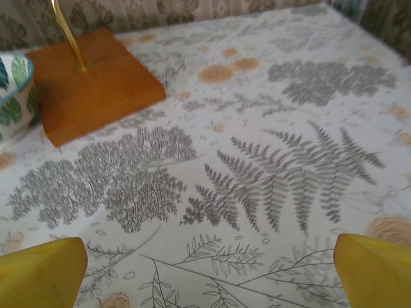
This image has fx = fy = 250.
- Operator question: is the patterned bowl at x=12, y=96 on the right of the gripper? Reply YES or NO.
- NO
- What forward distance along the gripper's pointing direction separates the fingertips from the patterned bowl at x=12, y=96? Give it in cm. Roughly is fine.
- Close to 14 centimetres.
